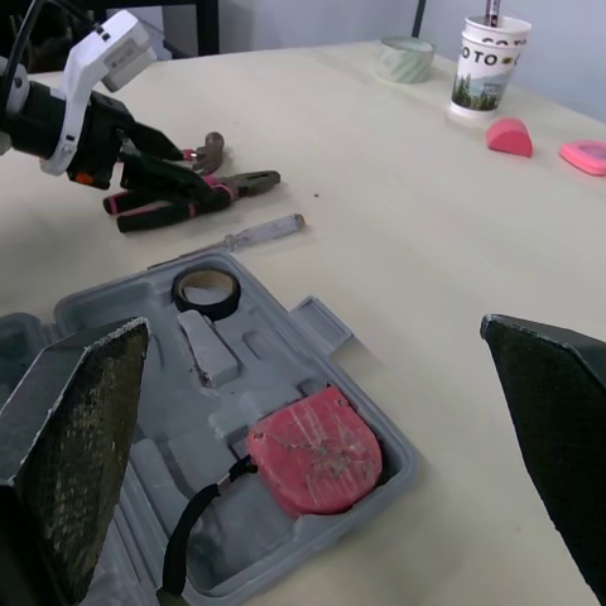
will need to grip the black tape roll, how wide is it
Report lengths in cm.

Approx. 4.6 centimetres.

Of the pliers at (140, 208) and the black tape roll, which is a longer way from the camera?

The pliers.

